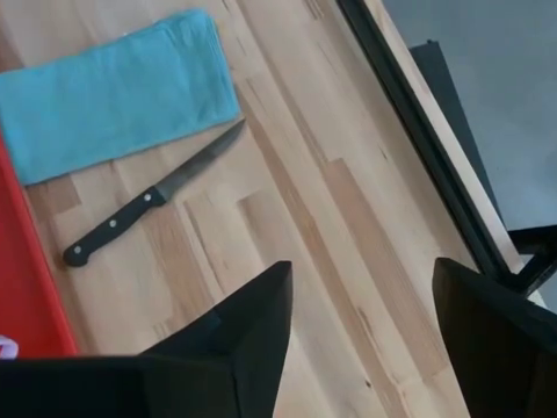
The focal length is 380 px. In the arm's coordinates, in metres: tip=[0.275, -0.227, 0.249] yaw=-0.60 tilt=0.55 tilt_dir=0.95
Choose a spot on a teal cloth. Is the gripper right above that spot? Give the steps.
Teal cloth: at (88, 108)
Going straight down, the gripper lands at: (332, 281)
Offset right in the image ≈ -0.243 m
Offset up in the image ≈ 0.166 m
Image right, in the arm's axes = (cos(yaw), sin(yaw)) = (cos(-0.60), sin(-0.60)) = (0.825, -0.565)
Image up, in the arm's axes = (-sin(yaw), cos(yaw)) = (0.565, 0.825)
Move = offset right * image right + offset up * image up = -0.243 * (0.825, -0.565) + 0.166 * (0.565, 0.825) = (-0.107, 0.274) m
New position = tip + move = (0.275, -0.227) + (-0.107, 0.274) = (0.168, 0.047) m
Length of the move = sqrt((-0.107)^2 + 0.274^2) = 0.294 m
Lined up (within 0.02 m)? 0.294 >= 0.02, so no
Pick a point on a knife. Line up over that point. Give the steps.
Knife: at (154, 196)
Going straight down, the gripper lands at: (332, 281)
Offset right in the image ≈ -0.169 m
Offset up in the image ≈ 0.077 m
Image right, in the arm's axes = (cos(yaw), sin(yaw)) = (cos(-0.60), sin(-0.60)) = (0.825, -0.565)
Image up, in the arm's axes = (-sin(yaw), cos(yaw)) = (0.565, 0.825)
Move = offset right * image right + offset up * image up = -0.169 * (0.825, -0.565) + 0.077 * (0.565, 0.825) = (-0.096, 0.159) m
New position = tip + move = (0.275, -0.227) + (-0.096, 0.159) = (0.179, -0.068) m
Length of the move = sqrt((-0.096)^2 + 0.159^2) = 0.186 m
Lined up before moving (within 0.02 m)? 0.186 >= 0.02, so no
